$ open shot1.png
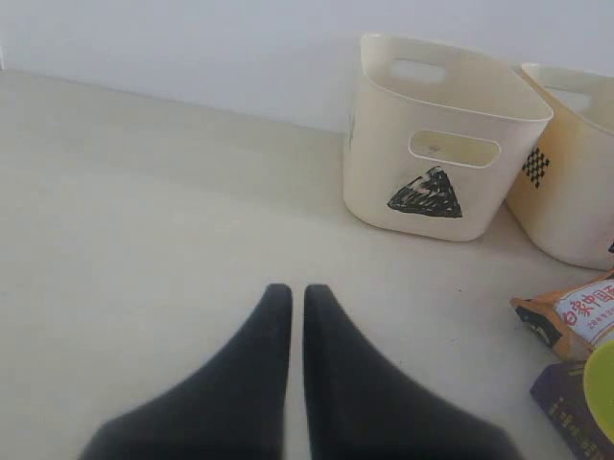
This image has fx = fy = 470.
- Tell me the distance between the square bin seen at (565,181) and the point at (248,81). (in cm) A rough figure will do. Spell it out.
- Forty-two centimetres
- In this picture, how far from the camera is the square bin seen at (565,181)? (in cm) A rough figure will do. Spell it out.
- Forty-seven centimetres
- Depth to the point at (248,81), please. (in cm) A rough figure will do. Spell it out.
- Sixty-seven centimetres
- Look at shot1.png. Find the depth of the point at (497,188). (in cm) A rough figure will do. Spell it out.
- Forty-seven centimetres
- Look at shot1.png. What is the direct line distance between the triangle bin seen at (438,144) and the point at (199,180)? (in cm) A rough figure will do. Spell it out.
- Twenty-five centimetres
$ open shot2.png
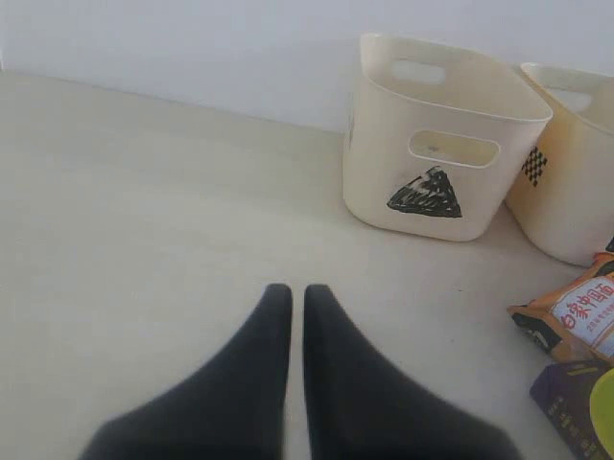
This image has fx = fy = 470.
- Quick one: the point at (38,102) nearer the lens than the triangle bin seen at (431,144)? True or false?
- False
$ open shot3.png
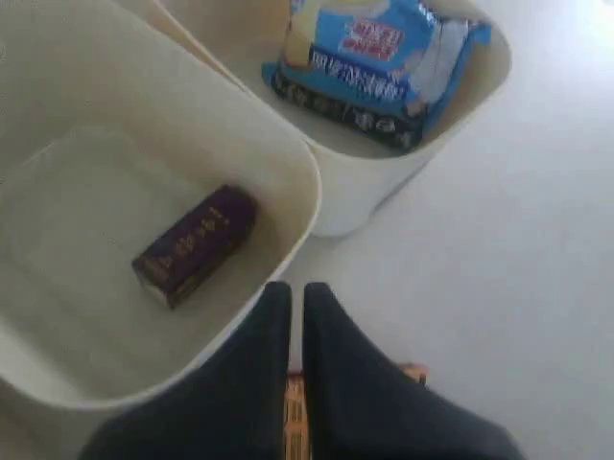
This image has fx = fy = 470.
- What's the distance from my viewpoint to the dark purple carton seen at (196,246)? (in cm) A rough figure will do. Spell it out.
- Thirty-two centimetres
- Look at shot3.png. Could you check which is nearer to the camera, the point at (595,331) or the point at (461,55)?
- The point at (461,55)
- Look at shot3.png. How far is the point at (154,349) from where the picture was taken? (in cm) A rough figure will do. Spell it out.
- Thirty-three centimetres
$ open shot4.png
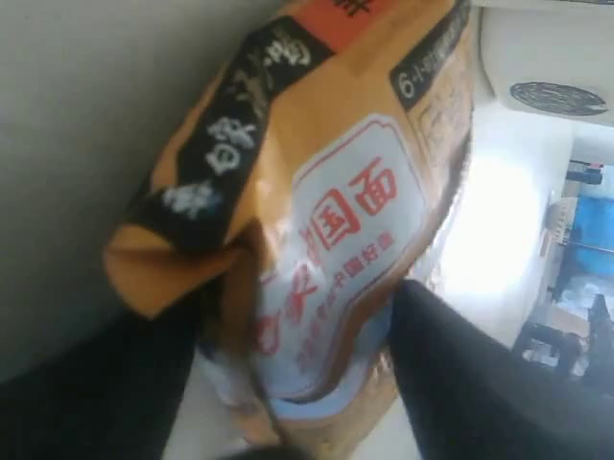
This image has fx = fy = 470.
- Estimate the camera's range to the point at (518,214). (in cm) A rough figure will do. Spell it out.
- Seventy-three centimetres
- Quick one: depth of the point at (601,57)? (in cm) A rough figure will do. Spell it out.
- Twenty-nine centimetres
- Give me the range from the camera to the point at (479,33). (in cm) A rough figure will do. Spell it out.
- Thirty-two centimetres
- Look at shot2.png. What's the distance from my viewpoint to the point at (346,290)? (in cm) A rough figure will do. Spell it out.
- Forty centimetres
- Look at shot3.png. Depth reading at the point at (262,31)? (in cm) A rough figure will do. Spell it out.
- Forty-eight centimetres
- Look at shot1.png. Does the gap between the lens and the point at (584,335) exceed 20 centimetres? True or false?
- True
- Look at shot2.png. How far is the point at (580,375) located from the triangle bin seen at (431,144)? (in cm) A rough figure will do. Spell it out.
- Twenty-three centimetres
